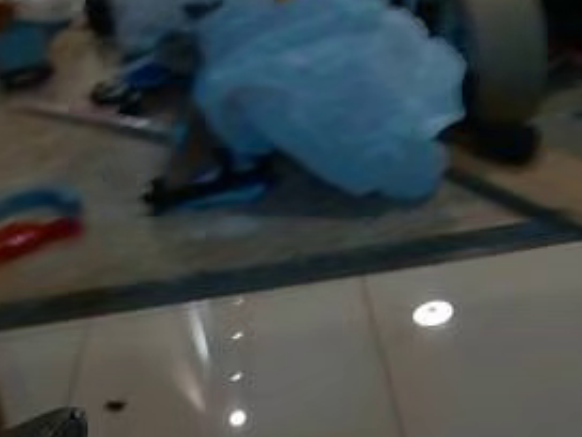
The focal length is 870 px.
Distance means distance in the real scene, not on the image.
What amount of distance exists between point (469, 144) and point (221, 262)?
0.13m

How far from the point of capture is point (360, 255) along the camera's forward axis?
37.3 cm

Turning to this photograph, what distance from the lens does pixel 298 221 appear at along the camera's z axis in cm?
39.8

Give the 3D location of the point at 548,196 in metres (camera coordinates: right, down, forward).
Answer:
(0.109, -0.009, 0.372)

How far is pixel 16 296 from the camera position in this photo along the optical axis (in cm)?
38.7

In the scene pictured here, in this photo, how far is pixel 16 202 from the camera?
18.30 inches

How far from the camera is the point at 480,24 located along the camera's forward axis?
40.5 cm

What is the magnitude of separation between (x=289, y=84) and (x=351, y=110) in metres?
0.03

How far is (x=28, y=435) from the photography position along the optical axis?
0.313 ft

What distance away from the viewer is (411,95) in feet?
1.25

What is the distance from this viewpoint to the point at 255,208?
0.42 meters

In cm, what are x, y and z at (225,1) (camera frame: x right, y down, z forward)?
(-3.1, -10.1, 42.1)

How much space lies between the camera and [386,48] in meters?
0.38

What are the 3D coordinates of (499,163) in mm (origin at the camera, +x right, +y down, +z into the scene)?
(94, -24, 399)
